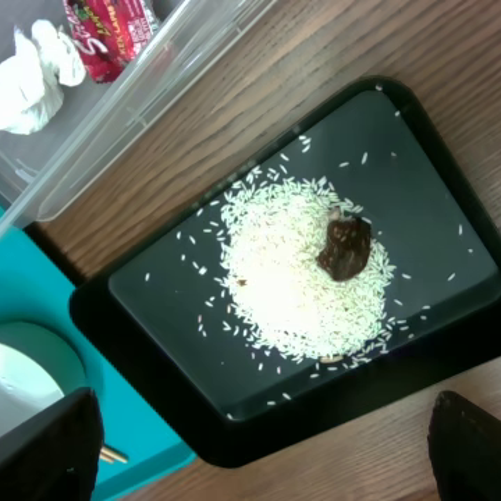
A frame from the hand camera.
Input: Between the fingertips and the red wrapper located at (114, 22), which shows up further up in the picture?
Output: the red wrapper located at (114, 22)
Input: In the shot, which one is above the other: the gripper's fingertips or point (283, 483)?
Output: the gripper's fingertips
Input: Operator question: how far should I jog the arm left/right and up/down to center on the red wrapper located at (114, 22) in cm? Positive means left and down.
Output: 8.7, -8.2
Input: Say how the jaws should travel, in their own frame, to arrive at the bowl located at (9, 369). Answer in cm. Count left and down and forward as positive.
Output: 23.1, 19.6, 24.9
